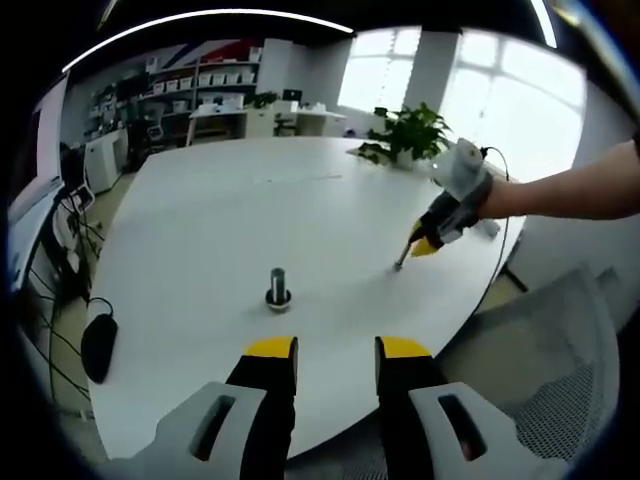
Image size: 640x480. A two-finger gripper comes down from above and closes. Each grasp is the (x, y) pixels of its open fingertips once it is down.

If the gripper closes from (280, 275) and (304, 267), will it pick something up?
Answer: No

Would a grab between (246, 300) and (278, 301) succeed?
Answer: No

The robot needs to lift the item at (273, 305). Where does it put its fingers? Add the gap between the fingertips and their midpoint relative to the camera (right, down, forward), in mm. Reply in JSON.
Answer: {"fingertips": [[254, 287], [302, 293]], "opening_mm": 64, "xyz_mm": [-70, 60, 265]}

